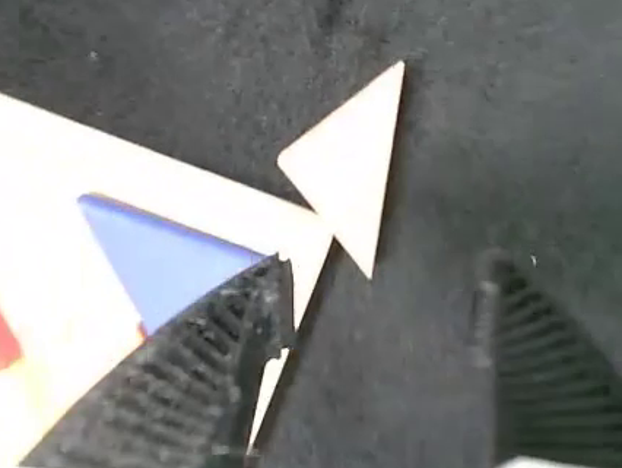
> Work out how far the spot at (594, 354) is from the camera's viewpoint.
Close to 10.0 cm.
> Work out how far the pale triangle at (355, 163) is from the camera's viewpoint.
Close to 15.3 cm.
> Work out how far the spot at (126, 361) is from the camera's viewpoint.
Close to 10.2 cm.
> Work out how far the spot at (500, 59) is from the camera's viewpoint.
Close to 14.6 cm.
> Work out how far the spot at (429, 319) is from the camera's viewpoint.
Close to 16.7 cm.
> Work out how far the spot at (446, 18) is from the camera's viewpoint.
Close to 14.4 cm.
